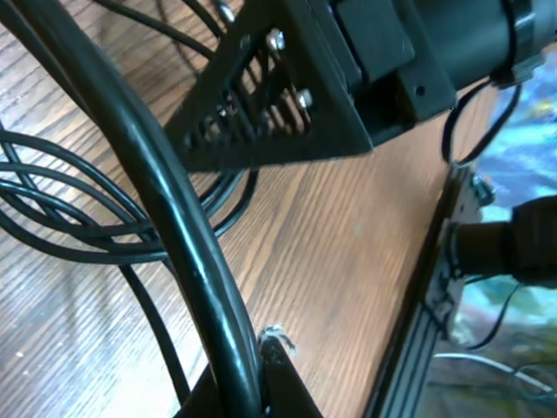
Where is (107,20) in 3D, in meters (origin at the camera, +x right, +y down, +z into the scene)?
(-0.112, -0.124, 0.253)

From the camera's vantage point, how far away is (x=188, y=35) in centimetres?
29.1

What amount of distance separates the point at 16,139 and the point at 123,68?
9.4 centimetres

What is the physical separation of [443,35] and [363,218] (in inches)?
11.39

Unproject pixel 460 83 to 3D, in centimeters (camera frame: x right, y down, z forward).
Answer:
(6.8, -4.7, 15.3)

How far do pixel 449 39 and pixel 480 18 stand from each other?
0.47 inches

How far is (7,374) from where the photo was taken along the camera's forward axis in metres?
0.192

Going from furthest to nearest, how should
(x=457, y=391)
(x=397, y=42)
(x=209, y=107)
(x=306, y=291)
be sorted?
1. (x=457, y=391)
2. (x=306, y=291)
3. (x=209, y=107)
4. (x=397, y=42)

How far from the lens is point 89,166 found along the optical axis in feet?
0.700

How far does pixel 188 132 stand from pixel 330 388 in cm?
29.0

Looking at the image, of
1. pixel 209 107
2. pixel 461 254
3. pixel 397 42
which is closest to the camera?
pixel 397 42

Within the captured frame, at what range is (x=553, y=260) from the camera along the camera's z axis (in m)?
0.377

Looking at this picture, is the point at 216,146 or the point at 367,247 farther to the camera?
the point at 367,247

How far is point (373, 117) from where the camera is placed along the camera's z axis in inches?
6.15

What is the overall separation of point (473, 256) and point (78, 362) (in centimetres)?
40.7

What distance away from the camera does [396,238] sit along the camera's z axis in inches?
18.05

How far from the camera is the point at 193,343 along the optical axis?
0.874ft

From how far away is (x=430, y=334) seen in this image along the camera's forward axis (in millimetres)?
447

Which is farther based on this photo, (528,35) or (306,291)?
(306,291)

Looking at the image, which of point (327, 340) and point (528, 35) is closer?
point (528, 35)

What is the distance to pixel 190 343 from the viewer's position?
0.871 ft

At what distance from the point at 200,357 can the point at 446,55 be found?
231mm

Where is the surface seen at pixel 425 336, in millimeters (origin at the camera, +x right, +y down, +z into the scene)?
(161, 141, 441)
